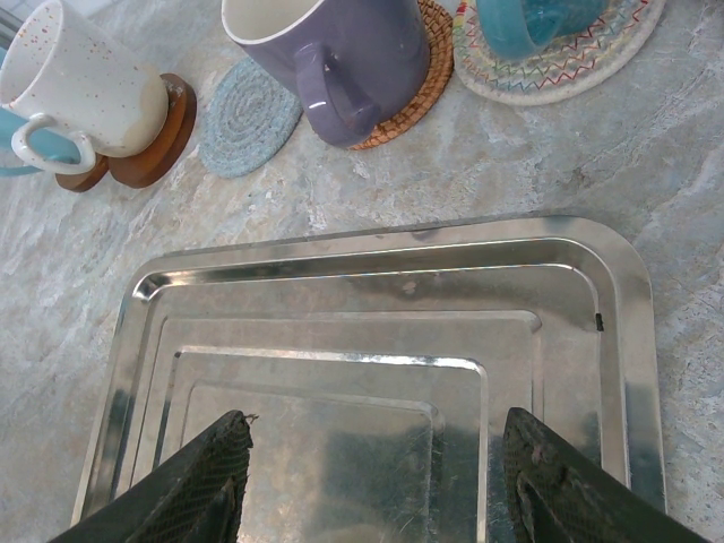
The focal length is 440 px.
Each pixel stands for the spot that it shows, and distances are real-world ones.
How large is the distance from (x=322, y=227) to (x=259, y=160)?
81mm

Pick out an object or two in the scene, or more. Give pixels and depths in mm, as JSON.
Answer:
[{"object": "bare blue-grey coaster", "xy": [252, 117], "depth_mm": 329}]

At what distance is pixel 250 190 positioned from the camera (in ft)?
1.043

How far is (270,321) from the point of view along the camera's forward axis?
0.900ft

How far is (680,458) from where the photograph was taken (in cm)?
15.9

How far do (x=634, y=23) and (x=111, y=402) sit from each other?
394 mm

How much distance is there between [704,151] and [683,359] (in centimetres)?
8.6

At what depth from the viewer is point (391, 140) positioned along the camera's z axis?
26.4 centimetres

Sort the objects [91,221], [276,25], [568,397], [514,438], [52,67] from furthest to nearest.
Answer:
1. [91,221]
2. [52,67]
3. [276,25]
4. [568,397]
5. [514,438]

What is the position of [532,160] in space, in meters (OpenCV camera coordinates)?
(0.082, -0.055, 0.217)

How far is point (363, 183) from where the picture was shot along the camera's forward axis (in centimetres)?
26.7

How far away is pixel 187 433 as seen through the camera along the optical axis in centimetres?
28.4

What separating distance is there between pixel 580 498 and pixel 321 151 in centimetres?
26.3

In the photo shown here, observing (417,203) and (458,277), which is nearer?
(458,277)

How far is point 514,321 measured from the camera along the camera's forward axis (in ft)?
0.659

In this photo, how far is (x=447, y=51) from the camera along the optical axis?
25.4 centimetres

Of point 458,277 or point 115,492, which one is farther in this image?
point 115,492

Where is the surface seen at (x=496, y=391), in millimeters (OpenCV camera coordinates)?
(58, 53, 197)
